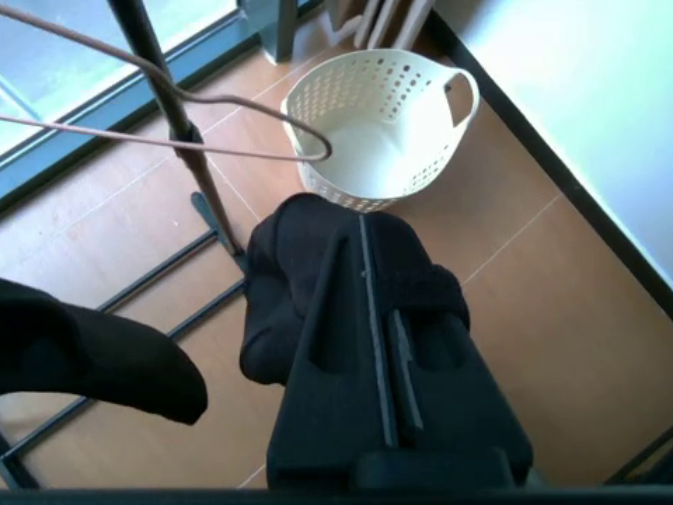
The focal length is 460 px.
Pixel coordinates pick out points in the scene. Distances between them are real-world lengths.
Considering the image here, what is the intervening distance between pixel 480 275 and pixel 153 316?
3.052 ft

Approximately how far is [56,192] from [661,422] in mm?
1895

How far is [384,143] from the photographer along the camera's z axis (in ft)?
4.45

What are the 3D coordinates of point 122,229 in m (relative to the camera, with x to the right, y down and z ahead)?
(-0.589, -0.064, 1.263)

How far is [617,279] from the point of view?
4.688 ft

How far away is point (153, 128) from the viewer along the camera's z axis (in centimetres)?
133.1

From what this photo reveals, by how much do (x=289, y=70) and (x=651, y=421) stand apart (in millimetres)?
1546

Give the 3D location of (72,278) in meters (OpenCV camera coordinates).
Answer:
(-0.705, 0.069, 1.219)

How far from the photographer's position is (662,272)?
1352 millimetres

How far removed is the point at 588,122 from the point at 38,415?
163.7 centimetres

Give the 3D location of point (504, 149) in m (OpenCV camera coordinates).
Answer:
(0.518, -0.320, 1.421)

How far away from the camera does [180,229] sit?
4.225 feet

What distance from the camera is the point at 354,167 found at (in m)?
1.34

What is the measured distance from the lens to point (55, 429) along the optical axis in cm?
115.5

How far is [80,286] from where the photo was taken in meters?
1.22

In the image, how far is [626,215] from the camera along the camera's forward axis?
1335 mm

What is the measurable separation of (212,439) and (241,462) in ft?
0.32

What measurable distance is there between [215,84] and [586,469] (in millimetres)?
1581
